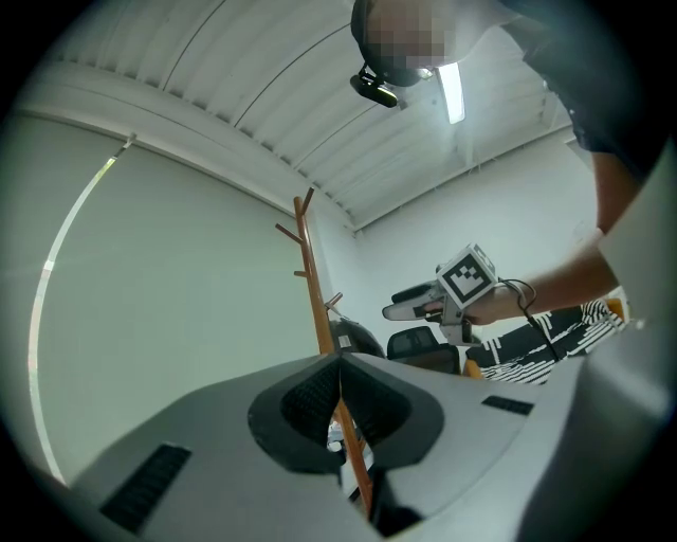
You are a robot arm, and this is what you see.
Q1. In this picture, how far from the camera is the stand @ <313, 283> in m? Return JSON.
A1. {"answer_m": 0.42}

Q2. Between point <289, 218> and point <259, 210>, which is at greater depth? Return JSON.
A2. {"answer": "point <289, 218>"}

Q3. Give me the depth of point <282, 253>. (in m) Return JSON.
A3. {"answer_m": 1.48}

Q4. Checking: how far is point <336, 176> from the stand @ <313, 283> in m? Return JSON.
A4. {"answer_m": 1.94}

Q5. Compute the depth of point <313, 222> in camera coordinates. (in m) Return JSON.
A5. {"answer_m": 1.81}

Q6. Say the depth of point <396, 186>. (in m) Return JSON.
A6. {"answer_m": 2.21}

